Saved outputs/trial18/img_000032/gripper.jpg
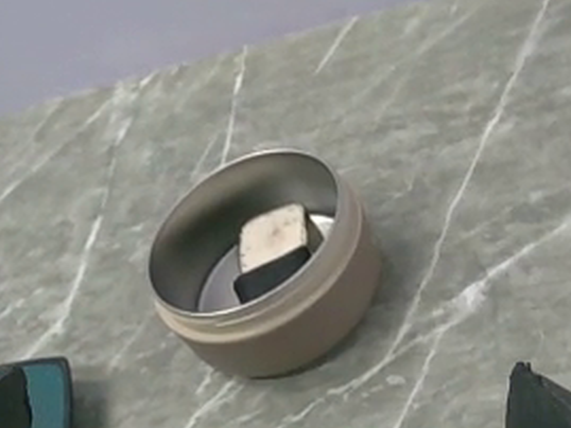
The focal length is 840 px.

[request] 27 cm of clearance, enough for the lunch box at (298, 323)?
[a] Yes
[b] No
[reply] [a] Yes
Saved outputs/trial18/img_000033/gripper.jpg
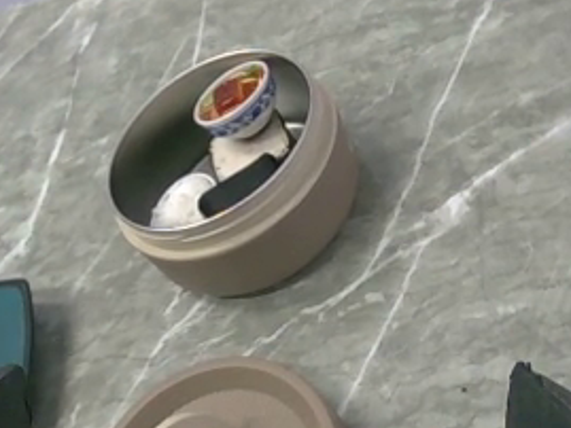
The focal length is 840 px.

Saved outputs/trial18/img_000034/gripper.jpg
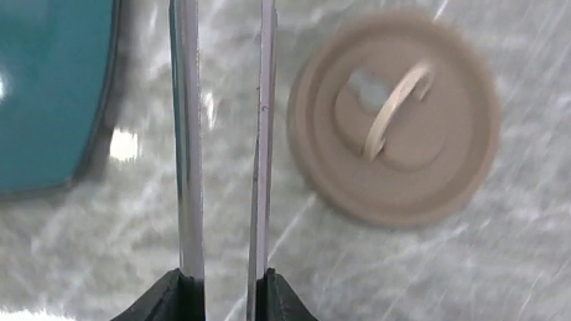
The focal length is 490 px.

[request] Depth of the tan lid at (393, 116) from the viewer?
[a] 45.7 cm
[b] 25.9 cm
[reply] [b] 25.9 cm
